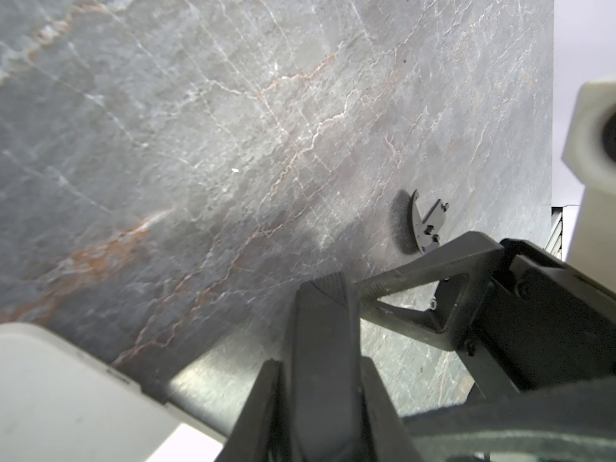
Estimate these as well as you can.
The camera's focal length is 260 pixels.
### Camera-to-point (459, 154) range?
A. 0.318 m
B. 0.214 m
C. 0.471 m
B.

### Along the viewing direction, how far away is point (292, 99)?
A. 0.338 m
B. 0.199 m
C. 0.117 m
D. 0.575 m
C.

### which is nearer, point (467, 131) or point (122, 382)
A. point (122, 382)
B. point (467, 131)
A.

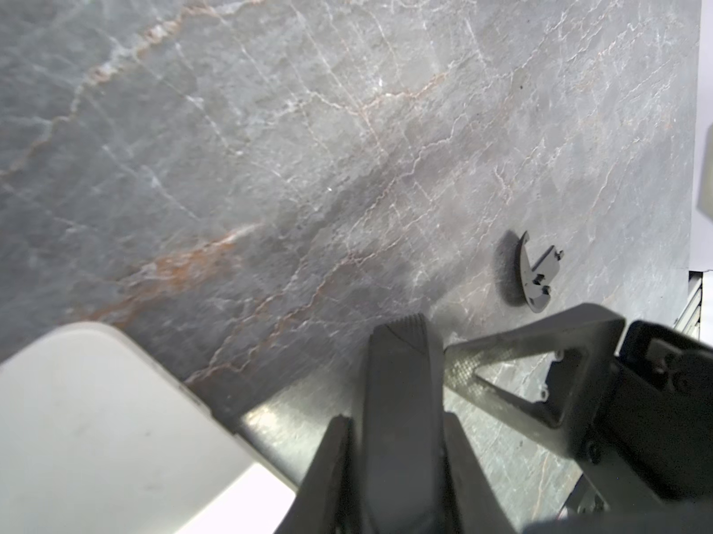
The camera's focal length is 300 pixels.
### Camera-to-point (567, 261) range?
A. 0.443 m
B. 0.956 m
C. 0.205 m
C.

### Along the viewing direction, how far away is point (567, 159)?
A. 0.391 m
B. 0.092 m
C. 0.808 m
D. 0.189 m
D.

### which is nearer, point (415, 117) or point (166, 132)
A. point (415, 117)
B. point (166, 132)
B.

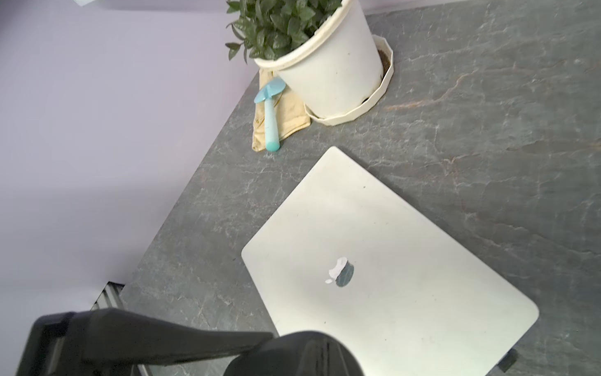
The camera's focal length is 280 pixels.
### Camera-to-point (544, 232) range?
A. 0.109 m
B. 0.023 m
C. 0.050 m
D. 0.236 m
D.

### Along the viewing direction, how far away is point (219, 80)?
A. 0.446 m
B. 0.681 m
B.

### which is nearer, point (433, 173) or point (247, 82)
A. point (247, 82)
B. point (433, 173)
B.

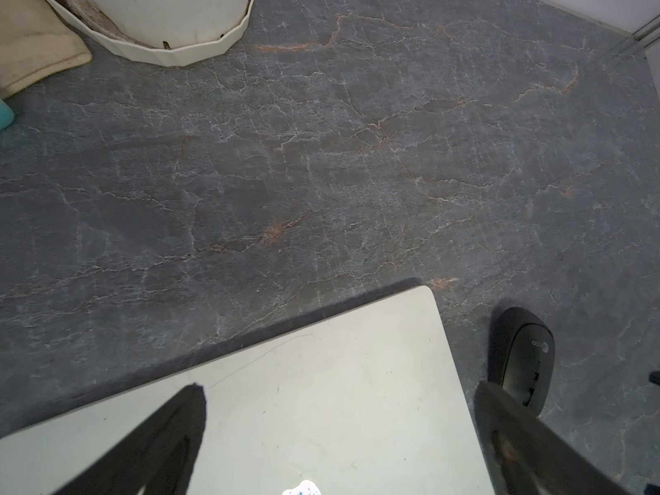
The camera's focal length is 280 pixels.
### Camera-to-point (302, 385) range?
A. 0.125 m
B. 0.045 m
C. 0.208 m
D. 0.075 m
C.

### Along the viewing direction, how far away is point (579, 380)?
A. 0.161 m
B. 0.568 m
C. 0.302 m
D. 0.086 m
C.

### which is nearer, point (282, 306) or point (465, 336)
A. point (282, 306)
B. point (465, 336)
A.

